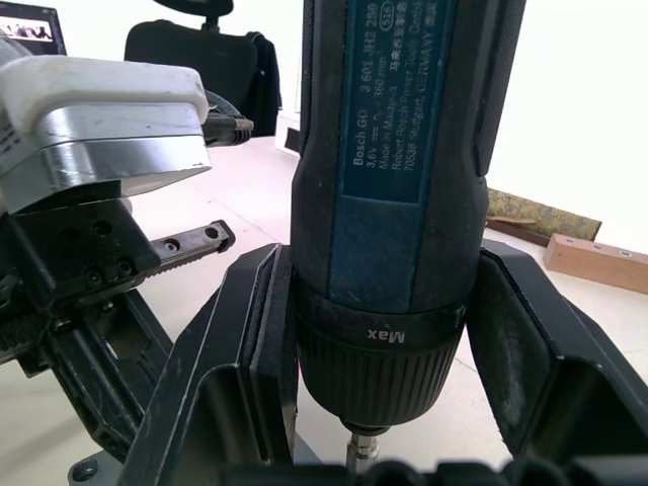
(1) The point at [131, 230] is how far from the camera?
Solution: about 11.4cm
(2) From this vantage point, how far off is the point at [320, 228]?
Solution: about 7.1cm
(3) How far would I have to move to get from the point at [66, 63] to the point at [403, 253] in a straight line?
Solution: about 7.3cm
